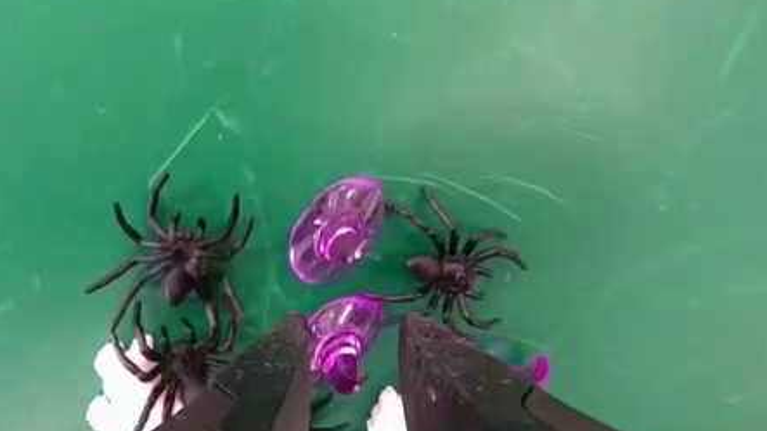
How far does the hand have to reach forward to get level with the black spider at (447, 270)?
0.5 inches

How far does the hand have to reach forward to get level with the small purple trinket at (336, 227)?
0.5 inches

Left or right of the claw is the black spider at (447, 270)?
right

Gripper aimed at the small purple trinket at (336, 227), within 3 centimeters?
yes

